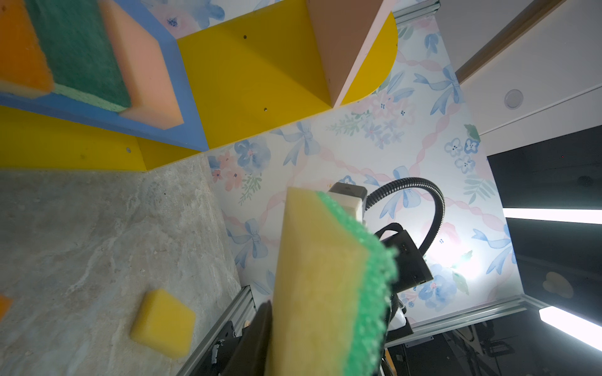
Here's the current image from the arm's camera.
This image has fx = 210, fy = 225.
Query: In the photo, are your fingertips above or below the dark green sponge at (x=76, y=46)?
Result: The fingertips appear below the dark green sponge at (x=76, y=46) in the photo.
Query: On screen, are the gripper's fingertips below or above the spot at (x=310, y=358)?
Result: In the picture, the gripper's fingertips are above the spot at (x=310, y=358).
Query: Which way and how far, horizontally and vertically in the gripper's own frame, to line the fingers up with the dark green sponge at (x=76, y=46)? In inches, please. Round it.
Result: Go 7 in left and 4 in up.
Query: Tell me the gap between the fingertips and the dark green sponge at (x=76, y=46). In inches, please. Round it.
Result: 10 in, roughly.
